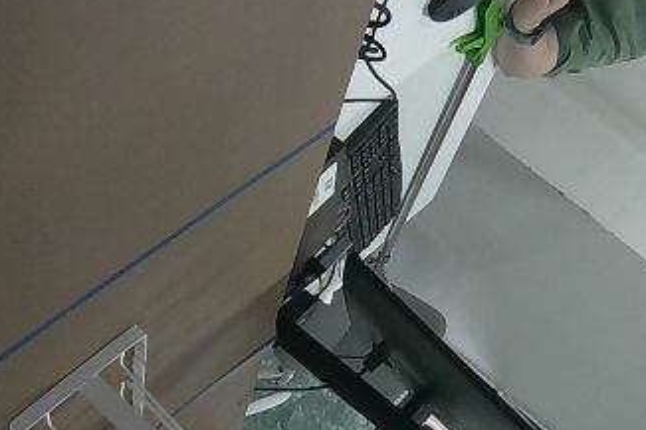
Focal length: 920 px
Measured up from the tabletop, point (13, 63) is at 0 centimetres.
